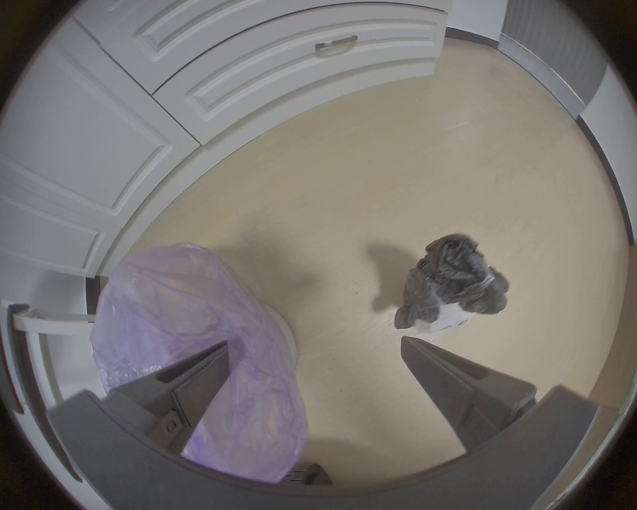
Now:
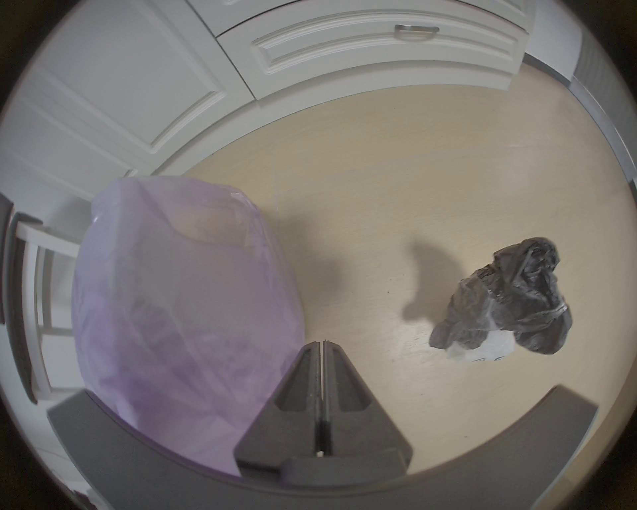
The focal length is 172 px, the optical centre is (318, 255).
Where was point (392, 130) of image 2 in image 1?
[330, 148]
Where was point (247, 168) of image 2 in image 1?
[209, 211]
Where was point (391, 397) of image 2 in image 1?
[386, 377]
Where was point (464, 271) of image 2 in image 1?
[415, 259]
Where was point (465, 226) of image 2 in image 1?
[408, 220]
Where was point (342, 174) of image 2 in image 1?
[294, 201]
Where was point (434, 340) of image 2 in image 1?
[399, 323]
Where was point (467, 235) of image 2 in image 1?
[412, 227]
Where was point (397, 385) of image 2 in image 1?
[387, 366]
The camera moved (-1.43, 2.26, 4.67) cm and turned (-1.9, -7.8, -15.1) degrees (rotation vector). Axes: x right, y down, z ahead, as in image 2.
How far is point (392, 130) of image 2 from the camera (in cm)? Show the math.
Match in image 1: (330, 148)
Lens distortion: too large to triangulate
Estimated depth ~ 29.0 cm
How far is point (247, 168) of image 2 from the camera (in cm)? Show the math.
Match in image 1: (209, 211)
Lens distortion: too large to triangulate
Estimated depth ~ 37.2 cm
